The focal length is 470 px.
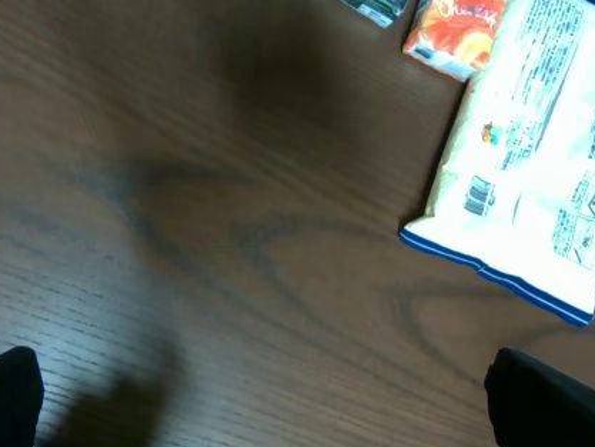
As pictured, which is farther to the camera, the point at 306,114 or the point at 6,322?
the point at 306,114

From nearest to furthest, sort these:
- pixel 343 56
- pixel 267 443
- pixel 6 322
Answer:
pixel 6 322
pixel 267 443
pixel 343 56

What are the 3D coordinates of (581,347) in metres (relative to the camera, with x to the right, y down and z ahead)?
(0.213, 0.093, 0.367)

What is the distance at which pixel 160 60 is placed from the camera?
11.03 inches

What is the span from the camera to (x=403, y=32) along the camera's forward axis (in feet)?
1.08

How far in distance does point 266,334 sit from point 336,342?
48 millimetres

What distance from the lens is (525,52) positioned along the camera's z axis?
32.1 cm

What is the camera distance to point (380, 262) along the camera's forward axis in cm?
32.0

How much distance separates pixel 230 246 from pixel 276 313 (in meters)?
0.05

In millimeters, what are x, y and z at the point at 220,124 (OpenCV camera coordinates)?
(-49, -62, 290)

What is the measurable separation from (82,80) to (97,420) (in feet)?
0.66

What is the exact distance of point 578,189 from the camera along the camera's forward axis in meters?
0.31

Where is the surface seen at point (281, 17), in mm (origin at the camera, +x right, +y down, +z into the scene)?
(-11, -137, 305)

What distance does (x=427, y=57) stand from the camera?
323 millimetres

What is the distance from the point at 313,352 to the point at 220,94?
0.17m

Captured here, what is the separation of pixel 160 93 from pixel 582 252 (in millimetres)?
285

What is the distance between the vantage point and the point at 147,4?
0.28 m

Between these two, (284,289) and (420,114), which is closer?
(284,289)

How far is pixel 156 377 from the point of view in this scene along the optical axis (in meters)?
0.27

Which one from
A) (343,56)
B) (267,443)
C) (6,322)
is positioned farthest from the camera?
(343,56)

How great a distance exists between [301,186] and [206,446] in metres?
0.17

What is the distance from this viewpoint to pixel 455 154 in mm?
314

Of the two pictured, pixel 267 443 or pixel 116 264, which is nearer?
pixel 116 264
